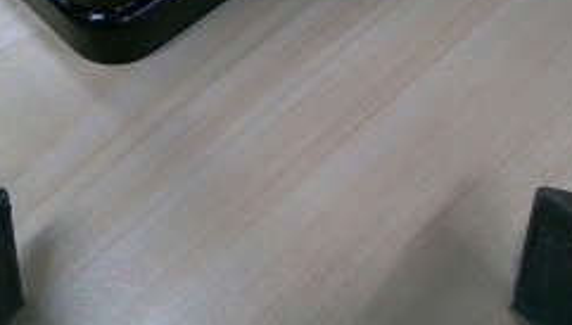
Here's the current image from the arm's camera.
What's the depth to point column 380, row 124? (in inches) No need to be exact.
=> 5 inches
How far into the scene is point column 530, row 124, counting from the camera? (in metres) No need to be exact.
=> 0.12 metres
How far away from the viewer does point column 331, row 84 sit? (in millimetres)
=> 121 millimetres
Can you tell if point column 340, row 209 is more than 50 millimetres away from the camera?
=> Yes
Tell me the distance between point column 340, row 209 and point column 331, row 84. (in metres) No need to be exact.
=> 0.03 metres
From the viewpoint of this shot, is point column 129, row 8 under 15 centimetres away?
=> Yes
